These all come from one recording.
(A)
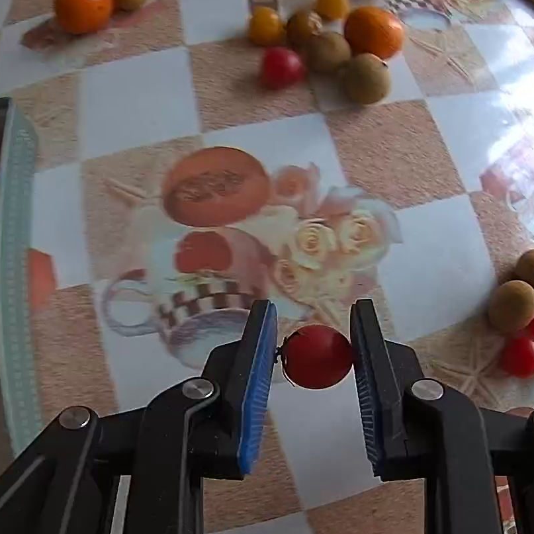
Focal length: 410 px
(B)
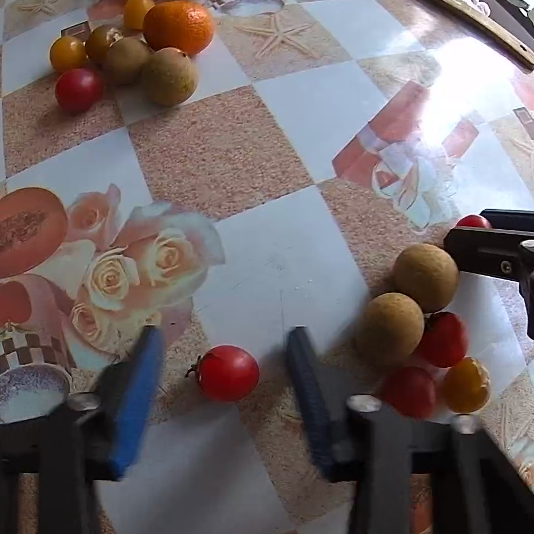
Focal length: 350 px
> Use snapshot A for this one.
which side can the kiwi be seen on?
right
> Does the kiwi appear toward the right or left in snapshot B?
left
